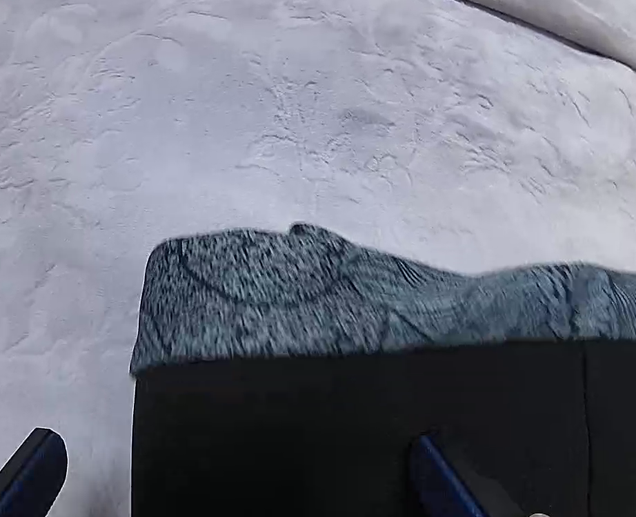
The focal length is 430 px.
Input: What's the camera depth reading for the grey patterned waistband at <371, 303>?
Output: Close to 117 mm.
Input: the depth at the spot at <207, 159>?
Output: Looks like 187 mm.
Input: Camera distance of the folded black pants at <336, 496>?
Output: Maybe 95 mm.
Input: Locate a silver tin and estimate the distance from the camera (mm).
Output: I can't see the silver tin here.
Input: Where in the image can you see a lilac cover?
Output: <164, 116>
